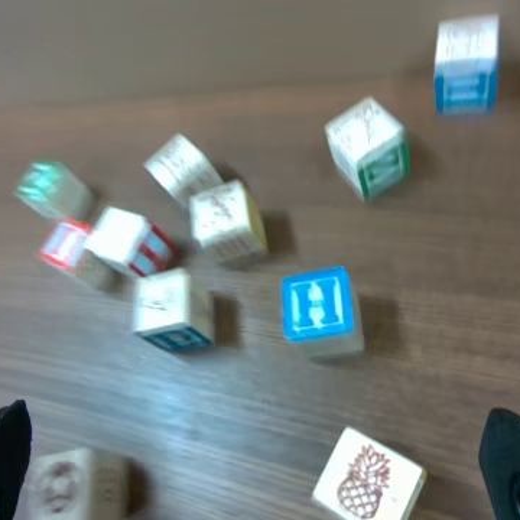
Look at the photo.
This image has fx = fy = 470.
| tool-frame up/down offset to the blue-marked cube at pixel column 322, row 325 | 37 mm down |
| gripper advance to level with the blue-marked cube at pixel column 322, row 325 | 97 mm |
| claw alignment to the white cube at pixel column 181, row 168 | 45 mm left, 5 mm up |
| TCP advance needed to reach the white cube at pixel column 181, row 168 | 200 mm |
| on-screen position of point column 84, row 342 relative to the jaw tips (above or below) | above |
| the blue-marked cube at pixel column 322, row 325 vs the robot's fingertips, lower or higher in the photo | higher |
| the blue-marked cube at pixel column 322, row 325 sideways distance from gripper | 28 mm right |
